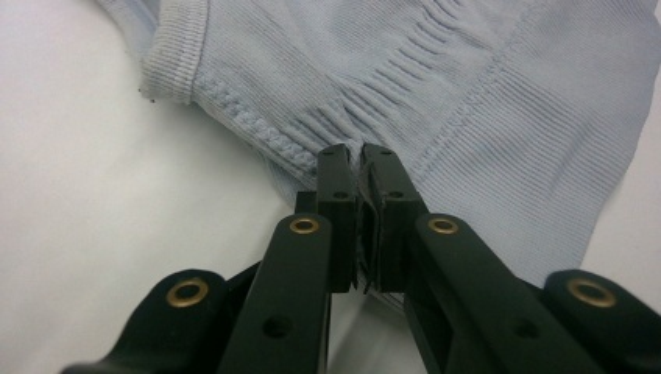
Find the depth of point x=247, y=120.
A: 108 millimeters
B: 223 millimeters

A

Where along the depth axis is point x=413, y=21, counting from the camera?
A: 229 millimeters
B: 156 millimeters

B

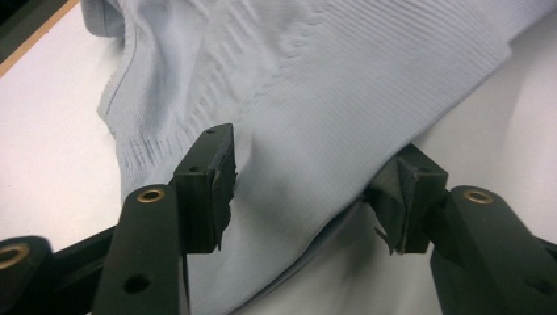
Find the depth of point x=145, y=179.
A: 483 millimeters
B: 269 millimeters
C: 150 millimeters

C

Where along the depth axis is point x=422, y=95, counting from the camera?
A: 398 millimeters
B: 186 millimeters
C: 87 millimeters
D: 848 millimeters

C

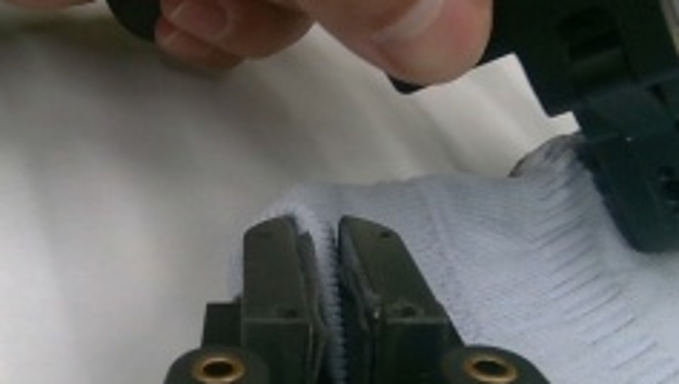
Find the depth of point x=84, y=47.
A: 74 millimeters
B: 781 millimeters
C: 356 millimeters
D: 162 millimeters

D

Where along the depth axis is point x=425, y=55, counting from the camera?
A: 102 millimeters
B: 47 millimeters

A

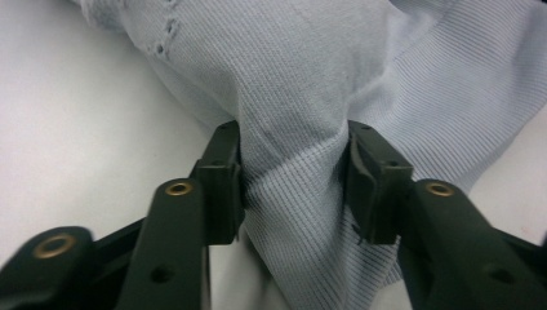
Find the depth of point x=221, y=153.
A: 31 millimeters
B: 51 millimeters
C: 85 millimeters

C

Where along the depth axis is point x=48, y=237, counting from the camera?
A: 96 millimeters
B: 61 millimeters

B

